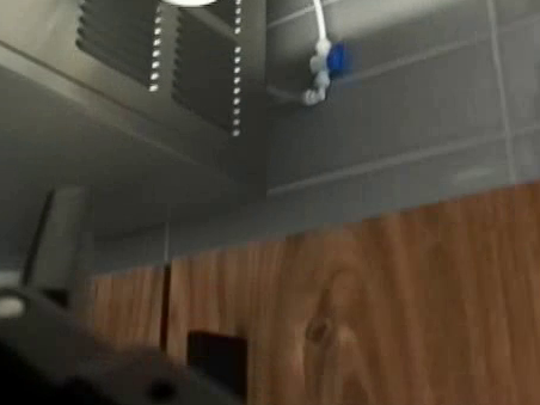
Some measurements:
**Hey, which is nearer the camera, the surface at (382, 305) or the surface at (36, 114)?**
the surface at (382, 305)

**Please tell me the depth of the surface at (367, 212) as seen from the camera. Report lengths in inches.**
approximately 32.1 inches

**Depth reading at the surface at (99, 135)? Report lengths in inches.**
approximately 27.7 inches

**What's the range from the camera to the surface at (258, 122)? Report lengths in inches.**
approximately 33.9 inches

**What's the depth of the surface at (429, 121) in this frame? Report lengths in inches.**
approximately 32.1 inches

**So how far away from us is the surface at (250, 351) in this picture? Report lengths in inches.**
approximately 17.1 inches

